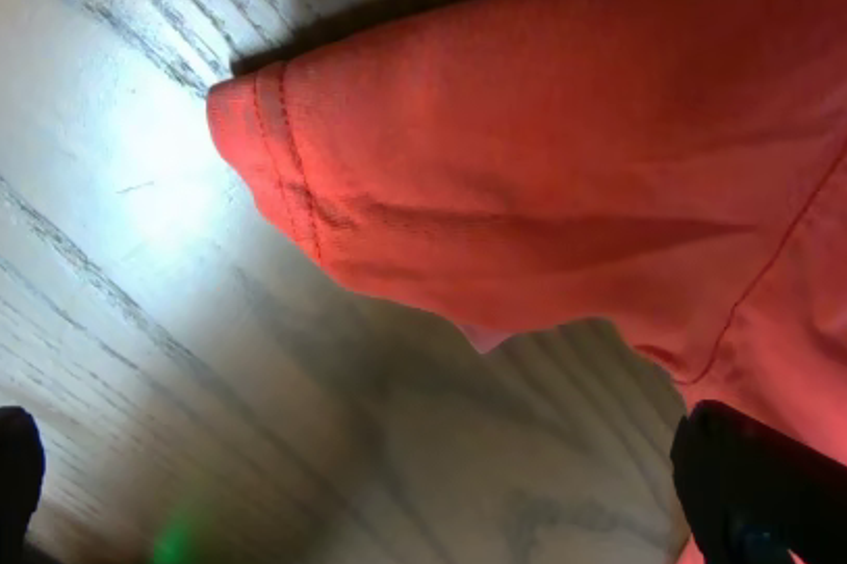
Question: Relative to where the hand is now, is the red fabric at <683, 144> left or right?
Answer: right

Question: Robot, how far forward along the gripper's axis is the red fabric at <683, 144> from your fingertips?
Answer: 7.8 centimetres

